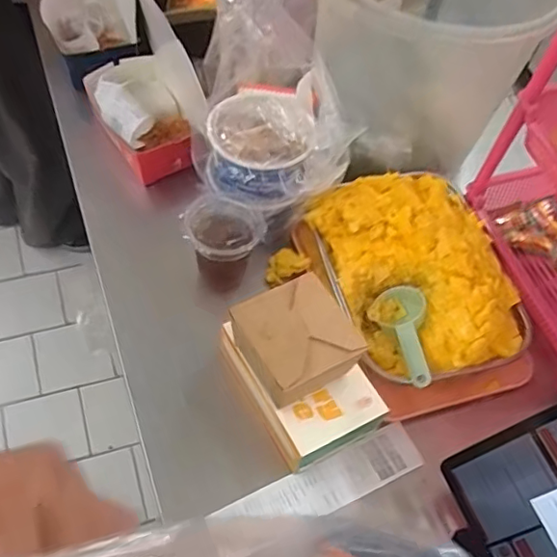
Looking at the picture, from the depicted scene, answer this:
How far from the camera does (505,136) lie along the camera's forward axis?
684 millimetres

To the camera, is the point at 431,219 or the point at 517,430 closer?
the point at 517,430

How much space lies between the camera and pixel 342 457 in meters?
0.59

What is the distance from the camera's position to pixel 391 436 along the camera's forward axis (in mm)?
616

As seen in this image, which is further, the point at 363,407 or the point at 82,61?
the point at 82,61

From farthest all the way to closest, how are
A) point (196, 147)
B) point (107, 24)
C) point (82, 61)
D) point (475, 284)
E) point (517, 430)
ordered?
point (107, 24)
point (82, 61)
point (196, 147)
point (475, 284)
point (517, 430)

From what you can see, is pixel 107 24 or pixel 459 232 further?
pixel 107 24

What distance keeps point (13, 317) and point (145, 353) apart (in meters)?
0.59

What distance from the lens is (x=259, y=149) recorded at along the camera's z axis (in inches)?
25.98

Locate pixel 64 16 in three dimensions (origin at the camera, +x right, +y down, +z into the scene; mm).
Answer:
(-322, -384, 873)

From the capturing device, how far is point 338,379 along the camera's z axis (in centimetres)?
57.9

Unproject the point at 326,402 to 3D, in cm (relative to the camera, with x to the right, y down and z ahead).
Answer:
(4.8, 12.9, 56.8)

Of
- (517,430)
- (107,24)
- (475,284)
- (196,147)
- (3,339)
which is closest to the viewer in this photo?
(517,430)

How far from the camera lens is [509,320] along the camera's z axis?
25.40 inches

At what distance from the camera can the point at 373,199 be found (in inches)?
28.12

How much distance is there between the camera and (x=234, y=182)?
0.65 m

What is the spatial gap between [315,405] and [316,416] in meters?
0.01

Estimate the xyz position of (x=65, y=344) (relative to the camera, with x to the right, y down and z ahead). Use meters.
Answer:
(-0.566, 0.179, 1.444)

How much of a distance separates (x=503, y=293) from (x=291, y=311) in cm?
27.2

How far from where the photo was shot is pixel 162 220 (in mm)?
959

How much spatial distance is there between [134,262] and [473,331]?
0.63 meters

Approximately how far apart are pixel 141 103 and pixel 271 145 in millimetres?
230

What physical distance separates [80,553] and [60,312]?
1336mm
